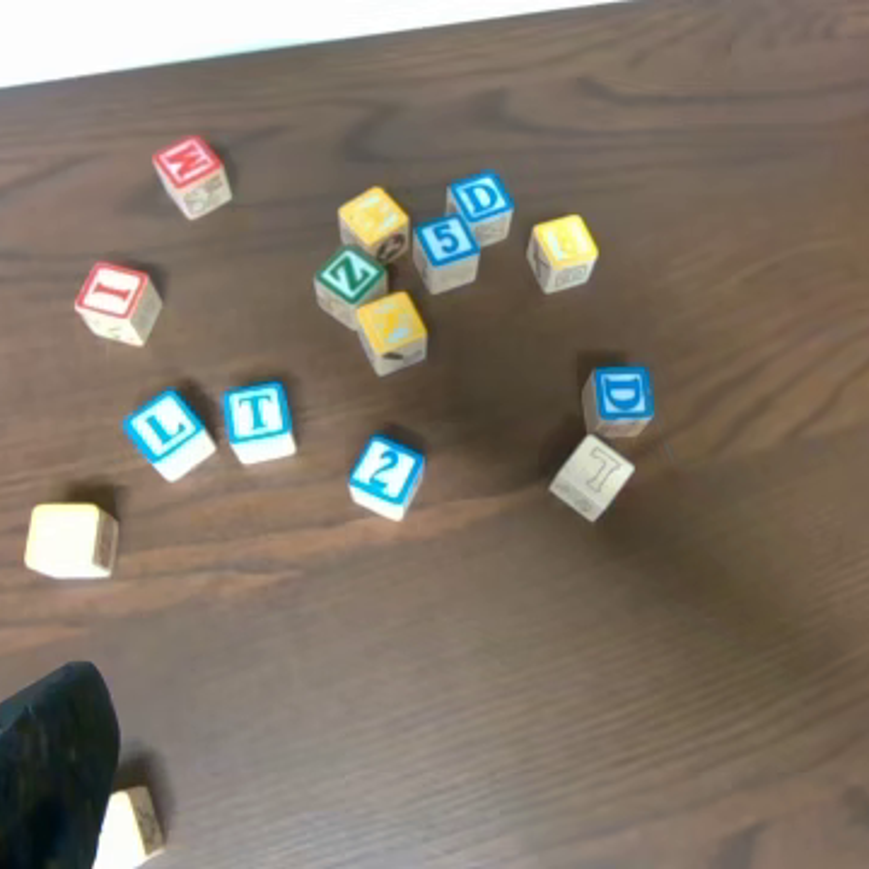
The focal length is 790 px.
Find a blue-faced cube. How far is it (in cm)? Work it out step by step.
Pixel: (170, 435)
Edge pixels: (148, 405), (193, 468)
Span in the image = sqrt((193 - 148)^2 + (468 - 405)^2) = 77 px
Physical span ≈ 3.9 cm
Distance from the camera = focal length * physical span / span in the image = 790 * 3.9 / 77 = 40.0 cm
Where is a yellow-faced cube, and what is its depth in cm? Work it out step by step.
Pixel: (561, 252)
Edge pixels: (551, 220), (574, 287)
Span in the image = sqrt((574 - 551)^2 + (287 - 220)^2) = 71 px
Physical span ≈ 4.1 cm
Distance from the camera = focal length * physical span / span in the image = 790 * 4.1 / 71 = 45.6 cm
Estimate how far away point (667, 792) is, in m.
0.384
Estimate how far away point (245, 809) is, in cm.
36.2
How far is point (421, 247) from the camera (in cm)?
44.7
